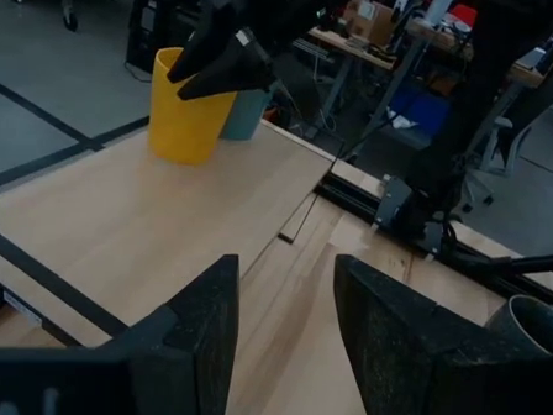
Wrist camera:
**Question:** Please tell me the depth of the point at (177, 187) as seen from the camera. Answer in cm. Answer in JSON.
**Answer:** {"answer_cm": 39.5}

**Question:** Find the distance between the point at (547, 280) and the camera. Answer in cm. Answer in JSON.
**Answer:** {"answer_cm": 80.5}

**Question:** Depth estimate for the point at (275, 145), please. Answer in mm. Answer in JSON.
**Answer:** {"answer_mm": 540}

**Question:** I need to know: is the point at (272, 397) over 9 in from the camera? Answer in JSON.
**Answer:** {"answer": true}

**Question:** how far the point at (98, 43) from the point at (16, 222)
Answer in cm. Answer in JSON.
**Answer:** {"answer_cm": 331.6}

